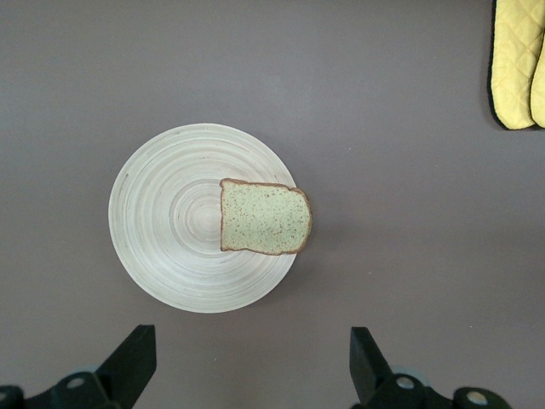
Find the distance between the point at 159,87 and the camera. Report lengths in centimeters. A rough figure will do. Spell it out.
Fifty-one centimetres
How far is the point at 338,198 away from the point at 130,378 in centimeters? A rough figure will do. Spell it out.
Forty-five centimetres
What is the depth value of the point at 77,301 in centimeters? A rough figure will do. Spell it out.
Fifty-six centimetres
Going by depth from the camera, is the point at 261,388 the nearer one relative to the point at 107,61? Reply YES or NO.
NO
